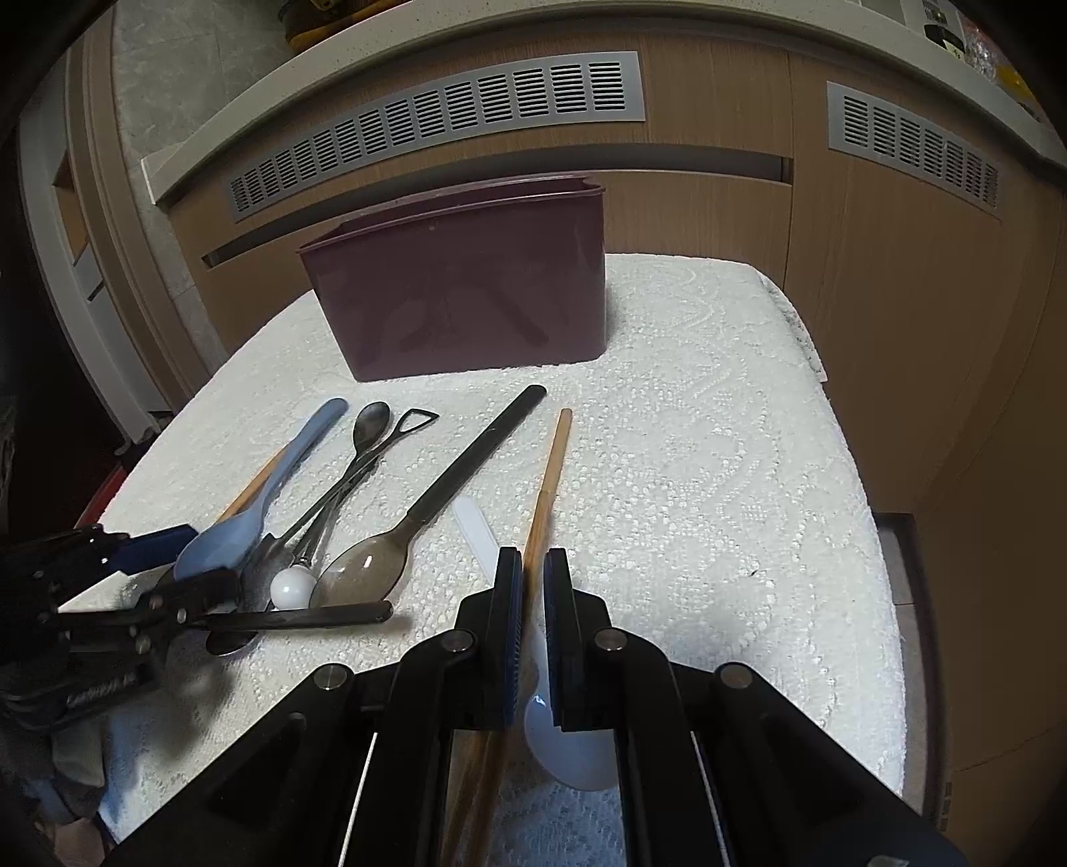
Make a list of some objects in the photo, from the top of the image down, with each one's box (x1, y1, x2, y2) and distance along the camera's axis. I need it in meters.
purple plastic box: [299, 175, 606, 381], 0.210 m
metal spoon: [311, 385, 546, 606], 0.151 m
metal spoon: [205, 401, 391, 656], 0.162 m
metal spoon: [270, 401, 391, 610], 0.142 m
white spoon: [451, 496, 618, 791], 0.095 m

